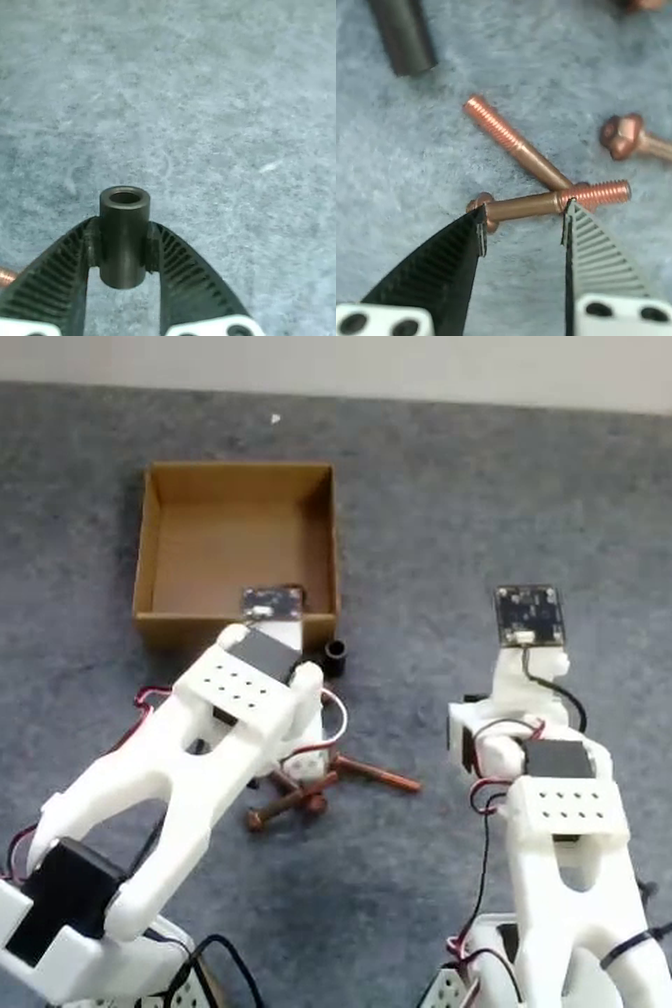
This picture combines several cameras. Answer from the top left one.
what depth is the black cylindrical sleeve at x=124, y=210 at
(in inches) No need to be exact. 4
Is the black cylindrical sleeve at x=124, y=210 small enough across to fit a 1.2 inches opening? Yes
